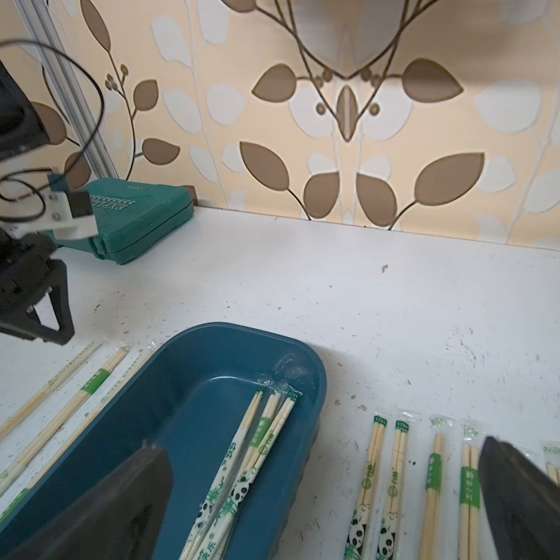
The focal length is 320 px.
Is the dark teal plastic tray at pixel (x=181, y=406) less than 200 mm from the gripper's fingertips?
No.
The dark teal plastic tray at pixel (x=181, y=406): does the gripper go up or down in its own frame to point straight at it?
Down.
